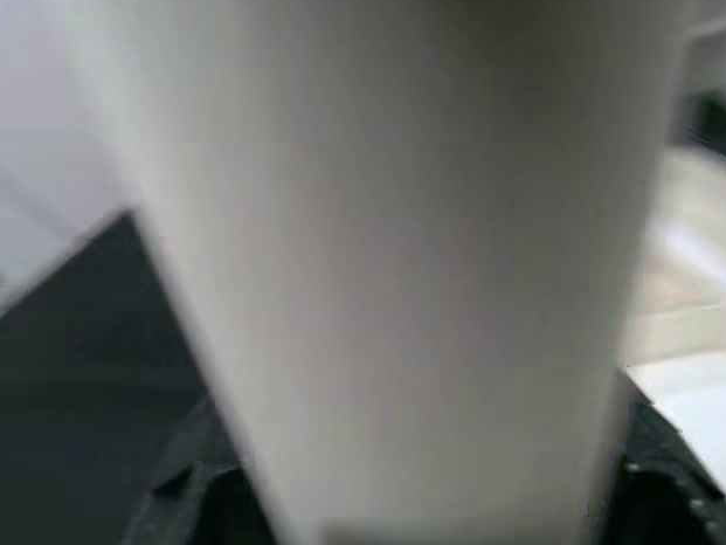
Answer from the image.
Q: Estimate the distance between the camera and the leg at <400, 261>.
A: 2.0 inches
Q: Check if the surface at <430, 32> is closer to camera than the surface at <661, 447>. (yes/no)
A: yes
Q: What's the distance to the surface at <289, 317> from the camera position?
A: 2.2 inches
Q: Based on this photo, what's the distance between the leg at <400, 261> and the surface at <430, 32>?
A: 0.9 inches
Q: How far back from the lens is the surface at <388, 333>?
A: 2.1 inches
